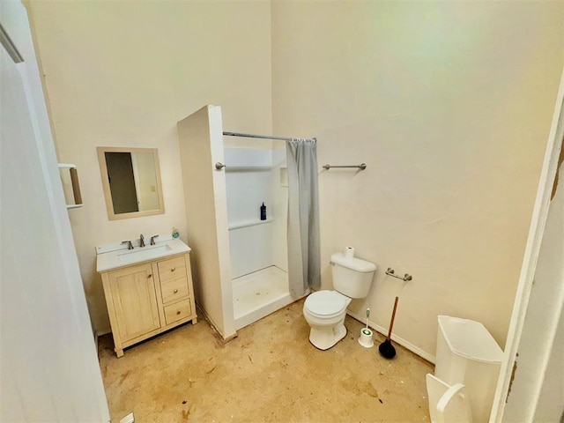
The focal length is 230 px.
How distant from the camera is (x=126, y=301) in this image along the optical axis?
1.81 meters

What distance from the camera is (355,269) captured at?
1.95 meters

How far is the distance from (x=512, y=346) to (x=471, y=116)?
150 cm

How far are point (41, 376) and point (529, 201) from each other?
2193mm

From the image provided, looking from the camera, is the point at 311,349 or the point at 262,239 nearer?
the point at 311,349

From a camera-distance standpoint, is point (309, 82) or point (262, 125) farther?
point (262, 125)

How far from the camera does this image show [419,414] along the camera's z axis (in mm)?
1395

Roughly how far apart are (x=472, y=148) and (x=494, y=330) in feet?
3.80

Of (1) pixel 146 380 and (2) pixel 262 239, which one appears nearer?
(1) pixel 146 380

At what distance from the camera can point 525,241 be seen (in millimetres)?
1292

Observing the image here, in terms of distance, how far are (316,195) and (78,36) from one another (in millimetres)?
2327

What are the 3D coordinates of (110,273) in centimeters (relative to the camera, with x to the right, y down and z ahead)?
(-129, 47, 171)

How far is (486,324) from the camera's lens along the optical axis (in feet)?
4.83

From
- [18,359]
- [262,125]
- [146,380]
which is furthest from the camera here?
[262,125]

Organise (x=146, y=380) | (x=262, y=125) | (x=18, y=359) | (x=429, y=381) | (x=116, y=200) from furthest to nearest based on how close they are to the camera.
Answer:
(x=262, y=125) → (x=116, y=200) → (x=146, y=380) → (x=429, y=381) → (x=18, y=359)

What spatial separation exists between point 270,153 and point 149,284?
1.91m

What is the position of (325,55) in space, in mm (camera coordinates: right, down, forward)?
(404, -1439, 2098)

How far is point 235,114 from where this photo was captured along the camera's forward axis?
2.58 m

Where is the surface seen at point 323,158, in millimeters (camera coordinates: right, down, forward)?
(418, -532, 2262)

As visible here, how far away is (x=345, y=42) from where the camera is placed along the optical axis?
6.36 feet

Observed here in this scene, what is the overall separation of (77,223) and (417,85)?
283cm

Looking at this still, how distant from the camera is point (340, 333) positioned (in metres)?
2.01

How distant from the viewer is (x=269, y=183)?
2963mm
